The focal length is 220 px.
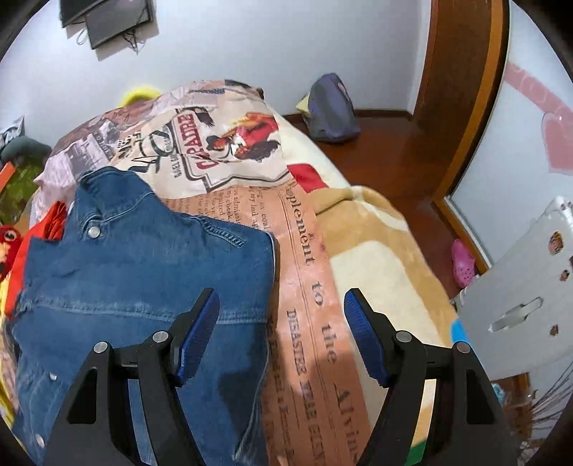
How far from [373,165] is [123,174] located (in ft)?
4.024

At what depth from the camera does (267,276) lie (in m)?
0.207

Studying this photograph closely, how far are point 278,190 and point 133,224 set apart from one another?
0.671 ft

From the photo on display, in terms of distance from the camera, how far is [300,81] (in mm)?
1204

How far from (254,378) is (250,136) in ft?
1.468

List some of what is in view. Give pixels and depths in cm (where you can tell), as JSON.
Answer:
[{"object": "pink shoe", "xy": [462, 267], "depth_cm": 67.5}, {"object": "jacket", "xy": [136, 280], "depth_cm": 20.2}, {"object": "white panel", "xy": [519, 301]}, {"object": "purple bag", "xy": [331, 109], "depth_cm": 115.5}, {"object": "bedspread", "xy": [315, 286], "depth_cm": 21.1}]

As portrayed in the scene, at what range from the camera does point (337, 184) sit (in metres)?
0.379

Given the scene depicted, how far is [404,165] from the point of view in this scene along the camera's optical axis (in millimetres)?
1151

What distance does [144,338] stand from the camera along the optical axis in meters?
0.158

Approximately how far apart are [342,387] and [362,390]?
0.74 inches

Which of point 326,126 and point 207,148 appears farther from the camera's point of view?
point 326,126

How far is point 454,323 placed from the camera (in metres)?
0.182

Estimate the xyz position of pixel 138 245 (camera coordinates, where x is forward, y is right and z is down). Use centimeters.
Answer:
(22.9, -17.2, 1.0)

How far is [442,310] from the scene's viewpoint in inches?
7.55

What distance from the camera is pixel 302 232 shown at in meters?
0.247

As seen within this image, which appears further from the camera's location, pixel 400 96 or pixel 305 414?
pixel 400 96

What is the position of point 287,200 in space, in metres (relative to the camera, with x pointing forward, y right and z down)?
(0.277, 0.010, -0.046)

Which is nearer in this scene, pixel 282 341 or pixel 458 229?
pixel 282 341
